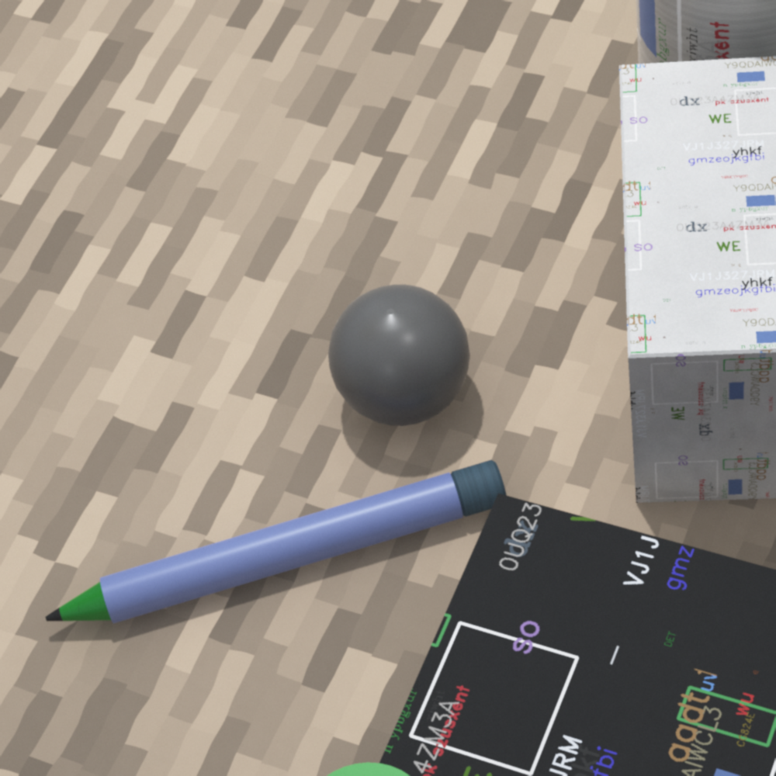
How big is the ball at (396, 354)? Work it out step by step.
Real size ≈ 4.4 cm
Edge pixels: (329, 365), (468, 344)
Apparent size = √((468 - 329)² + (365 - 344)²) = 141 px
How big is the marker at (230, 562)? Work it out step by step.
Real size ≈ 14.7 cm
Edge pixels: (45, 618), (502, 481)
Apparent size = √((502 - 45)² + (618 - 481)²) = 477 px
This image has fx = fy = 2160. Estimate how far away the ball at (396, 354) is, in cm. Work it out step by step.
Depth = focal length · real size / apparent size = 2160 · 4.4 / 141 = 67.4 cm
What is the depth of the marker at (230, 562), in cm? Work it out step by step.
Depth = focal length · real size / apparent size = 2160 · 14.7 / 477 = 66.6 cm
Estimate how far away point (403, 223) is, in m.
0.755
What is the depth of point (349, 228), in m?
0.756
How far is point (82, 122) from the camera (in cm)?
80.3
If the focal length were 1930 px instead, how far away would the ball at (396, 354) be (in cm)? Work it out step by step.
Depth = focal length · real size / apparent size = 1930 · 4.4 / 141 = 60.2 cm
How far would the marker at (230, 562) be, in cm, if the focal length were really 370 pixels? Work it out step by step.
Depth = focal length · real size / apparent size = 370 · 14.7 / 477 = 11.4 cm
